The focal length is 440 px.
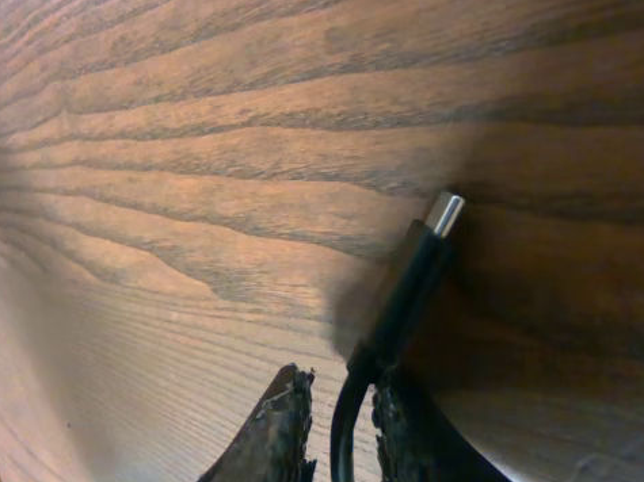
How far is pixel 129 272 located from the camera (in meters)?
0.167

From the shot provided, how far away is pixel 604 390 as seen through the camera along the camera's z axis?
68 millimetres

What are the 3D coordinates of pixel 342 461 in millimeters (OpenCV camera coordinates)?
(4, 42, 84)

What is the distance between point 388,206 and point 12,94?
0.196 metres

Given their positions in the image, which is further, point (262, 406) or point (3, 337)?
point (3, 337)

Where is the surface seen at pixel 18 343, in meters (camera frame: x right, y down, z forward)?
(-0.223, 0.075, 0.324)

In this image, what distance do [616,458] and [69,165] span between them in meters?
0.194

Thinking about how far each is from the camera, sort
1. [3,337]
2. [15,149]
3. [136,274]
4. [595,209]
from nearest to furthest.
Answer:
[595,209] < [136,274] < [15,149] < [3,337]

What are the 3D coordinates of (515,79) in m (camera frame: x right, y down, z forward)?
(0.028, -0.024, 0.064)

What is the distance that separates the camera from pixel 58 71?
160 mm

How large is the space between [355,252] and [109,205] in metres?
0.112

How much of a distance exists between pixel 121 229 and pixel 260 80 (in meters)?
0.094

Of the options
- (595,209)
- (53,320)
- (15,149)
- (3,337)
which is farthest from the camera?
(3,337)

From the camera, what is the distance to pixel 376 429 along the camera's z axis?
0.104m

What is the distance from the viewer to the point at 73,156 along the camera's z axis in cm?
17.1

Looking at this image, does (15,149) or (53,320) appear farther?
(53,320)

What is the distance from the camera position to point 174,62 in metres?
0.115

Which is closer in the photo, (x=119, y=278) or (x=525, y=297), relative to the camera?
(x=525, y=297)

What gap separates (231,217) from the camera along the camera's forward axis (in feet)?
0.385

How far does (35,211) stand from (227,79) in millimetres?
166

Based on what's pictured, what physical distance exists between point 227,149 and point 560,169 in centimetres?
7.6

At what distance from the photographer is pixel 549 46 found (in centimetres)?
6.0

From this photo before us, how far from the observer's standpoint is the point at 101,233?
0.174 meters
